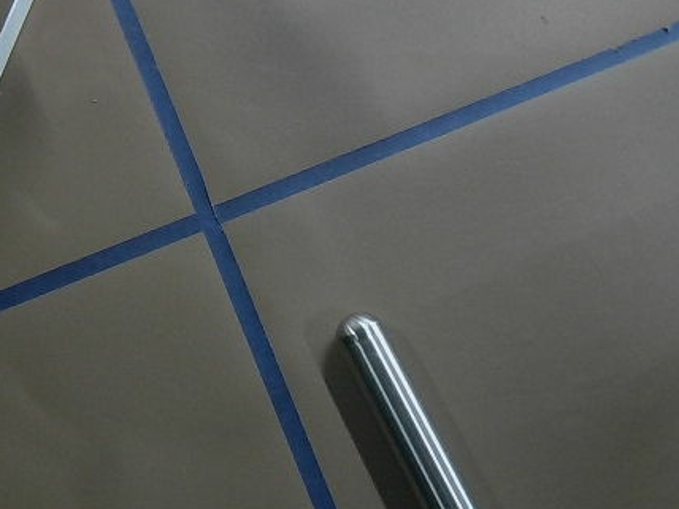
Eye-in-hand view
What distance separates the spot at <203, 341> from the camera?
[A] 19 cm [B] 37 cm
B
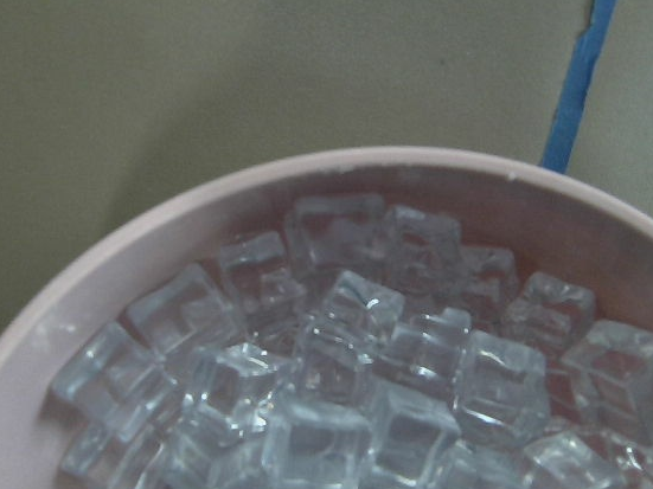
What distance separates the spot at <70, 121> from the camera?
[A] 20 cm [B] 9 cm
A
